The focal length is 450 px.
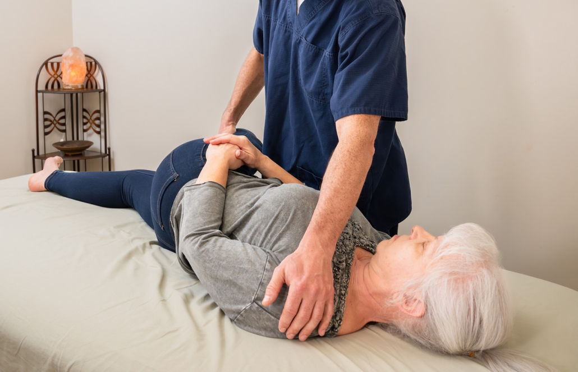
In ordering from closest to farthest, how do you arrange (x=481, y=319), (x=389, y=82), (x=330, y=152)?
(x=481, y=319) < (x=389, y=82) < (x=330, y=152)

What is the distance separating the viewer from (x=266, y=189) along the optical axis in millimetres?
1355

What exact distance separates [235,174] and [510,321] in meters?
0.86

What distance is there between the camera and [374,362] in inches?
40.7

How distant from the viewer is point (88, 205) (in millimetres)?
1920

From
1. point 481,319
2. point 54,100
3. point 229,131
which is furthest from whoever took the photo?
point 54,100

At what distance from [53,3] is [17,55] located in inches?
18.9

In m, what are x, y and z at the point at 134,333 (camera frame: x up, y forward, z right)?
(-0.35, 1.06, -0.37)

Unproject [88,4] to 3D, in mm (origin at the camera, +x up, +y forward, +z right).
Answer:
(1318, 3246, -1454)

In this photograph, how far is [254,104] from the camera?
2674 mm

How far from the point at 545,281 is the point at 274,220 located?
0.98 metres

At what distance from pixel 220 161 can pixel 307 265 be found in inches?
19.7

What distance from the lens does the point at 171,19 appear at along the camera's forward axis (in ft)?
9.40

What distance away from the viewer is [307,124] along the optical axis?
5.13 feet

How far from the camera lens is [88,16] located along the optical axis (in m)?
3.26

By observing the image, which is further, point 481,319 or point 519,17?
point 519,17

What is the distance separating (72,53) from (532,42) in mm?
2768

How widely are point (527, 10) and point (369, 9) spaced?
40.0 inches

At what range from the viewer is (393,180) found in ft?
5.36

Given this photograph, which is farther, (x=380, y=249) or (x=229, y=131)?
(x=229, y=131)

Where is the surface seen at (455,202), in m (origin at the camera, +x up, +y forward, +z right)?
(-0.08, 2.23, 0.83)

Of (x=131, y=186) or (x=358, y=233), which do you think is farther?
(x=131, y=186)

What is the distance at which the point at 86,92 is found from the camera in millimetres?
3332
